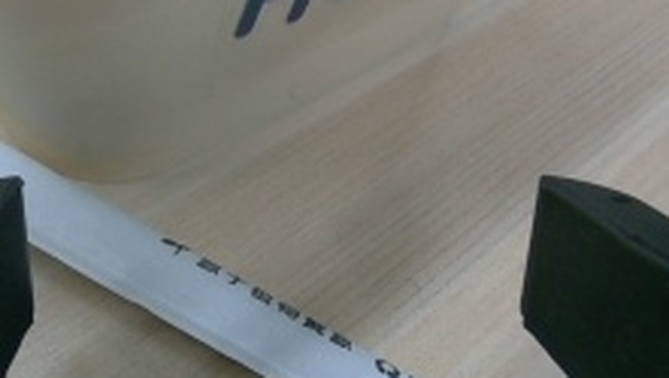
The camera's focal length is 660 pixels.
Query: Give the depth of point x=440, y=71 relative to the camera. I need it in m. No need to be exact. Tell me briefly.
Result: The camera sees point x=440, y=71 at a depth of 0.19 m.
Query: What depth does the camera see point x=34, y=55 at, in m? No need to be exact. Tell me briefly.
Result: From where the picture was taken, point x=34, y=55 is about 0.11 m away.
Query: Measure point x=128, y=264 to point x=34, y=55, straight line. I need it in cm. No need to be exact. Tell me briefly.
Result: Measured in 3D, the distance from point x=128, y=264 to point x=34, y=55 is 5 cm.
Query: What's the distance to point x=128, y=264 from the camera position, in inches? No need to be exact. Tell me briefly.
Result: Relative to the camera, point x=128, y=264 sits at a depth of 5 in.
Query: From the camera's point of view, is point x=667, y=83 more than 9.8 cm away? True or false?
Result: true
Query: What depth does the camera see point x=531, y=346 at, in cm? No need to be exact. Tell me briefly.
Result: Measured from the camera, point x=531, y=346 is 15 cm away.
